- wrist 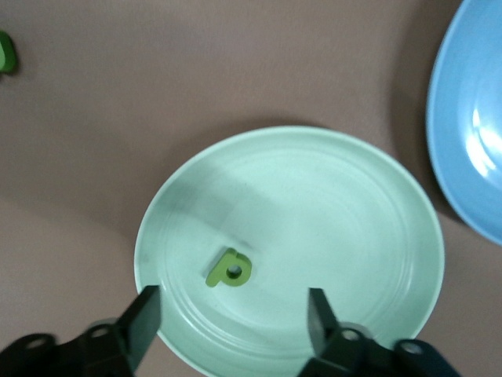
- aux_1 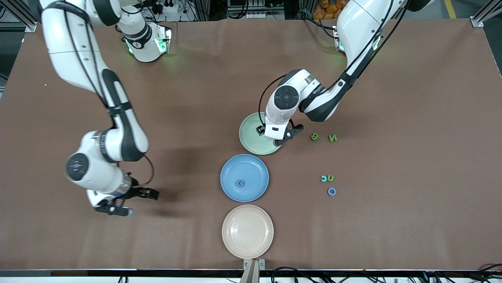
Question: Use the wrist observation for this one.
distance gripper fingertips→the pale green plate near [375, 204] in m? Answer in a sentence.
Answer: I estimate 0.109 meters.

